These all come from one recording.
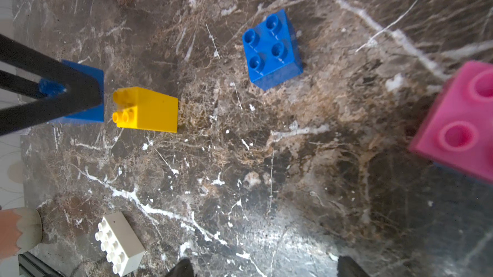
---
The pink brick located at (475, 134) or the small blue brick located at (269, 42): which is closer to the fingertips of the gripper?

The pink brick

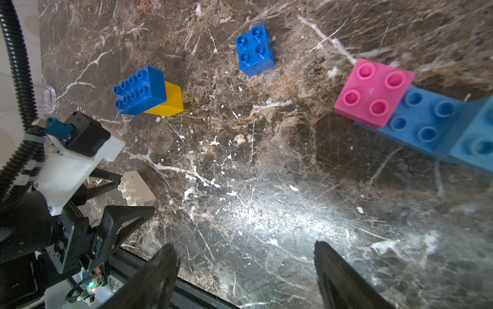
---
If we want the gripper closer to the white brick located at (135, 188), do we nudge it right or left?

Left

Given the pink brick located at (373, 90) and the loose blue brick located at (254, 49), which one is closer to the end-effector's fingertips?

The pink brick

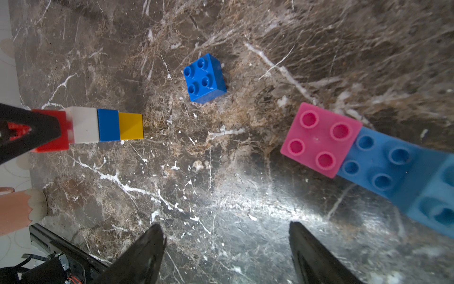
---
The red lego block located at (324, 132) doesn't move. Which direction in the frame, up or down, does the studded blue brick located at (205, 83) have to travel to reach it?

Down

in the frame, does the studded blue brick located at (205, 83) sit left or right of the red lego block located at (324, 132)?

Left

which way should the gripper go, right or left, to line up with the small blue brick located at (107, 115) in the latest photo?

Left

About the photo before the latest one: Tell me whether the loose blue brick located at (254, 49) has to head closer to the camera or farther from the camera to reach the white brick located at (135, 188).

Farther

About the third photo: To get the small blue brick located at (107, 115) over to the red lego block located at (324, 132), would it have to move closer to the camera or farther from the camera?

Closer

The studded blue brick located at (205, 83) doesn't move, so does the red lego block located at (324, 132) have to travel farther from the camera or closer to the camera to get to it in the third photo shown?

Farther

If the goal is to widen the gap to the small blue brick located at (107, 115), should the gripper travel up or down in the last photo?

Down

